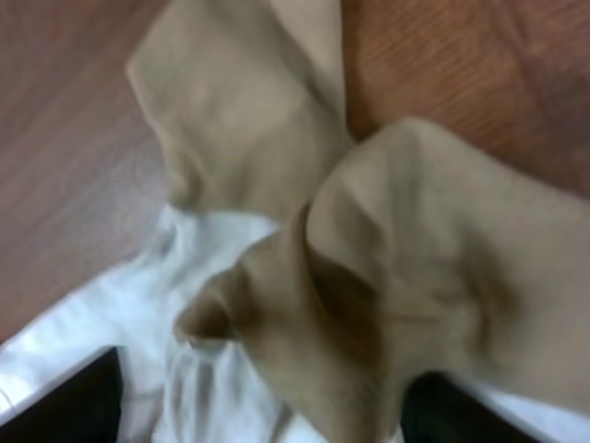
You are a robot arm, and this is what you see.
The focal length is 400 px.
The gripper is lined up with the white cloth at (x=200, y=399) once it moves two centimetres to the left and five centimetres down.
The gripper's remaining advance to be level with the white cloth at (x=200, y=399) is three centimetres.
